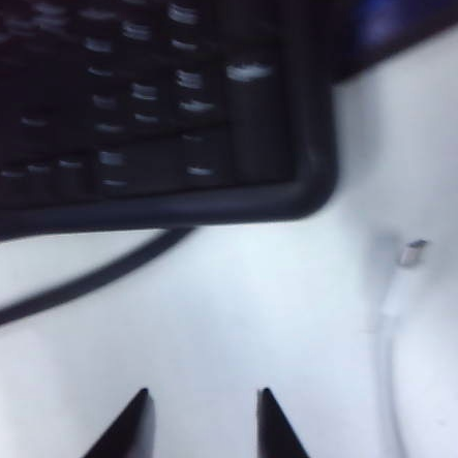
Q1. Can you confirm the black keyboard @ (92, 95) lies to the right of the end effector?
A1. No

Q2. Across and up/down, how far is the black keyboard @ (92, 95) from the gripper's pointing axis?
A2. Shift 0.050 m left and 0.028 m up.

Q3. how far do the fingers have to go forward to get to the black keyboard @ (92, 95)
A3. That'd be 0.103 m.

